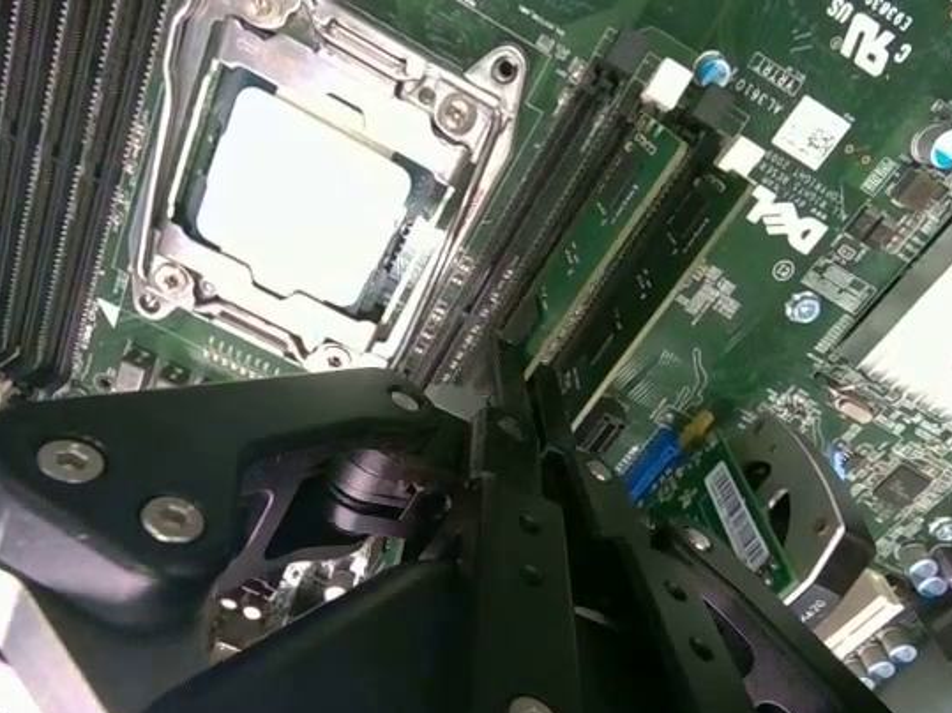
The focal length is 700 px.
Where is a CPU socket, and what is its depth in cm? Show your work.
Position in the image: (334, 168)
Opposite edges: (183, 143), (474, 225)
Apparent size = √((474 − 183)² + (225 − 143)²) = 302 px
Real size ≈ 7.0 cm
Depth = focal length × real size ÷ apparent size = 700 × 7.0 ÷ 302 = 16.2 cm
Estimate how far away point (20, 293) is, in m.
0.19
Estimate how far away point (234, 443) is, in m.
0.09
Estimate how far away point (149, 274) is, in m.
0.18
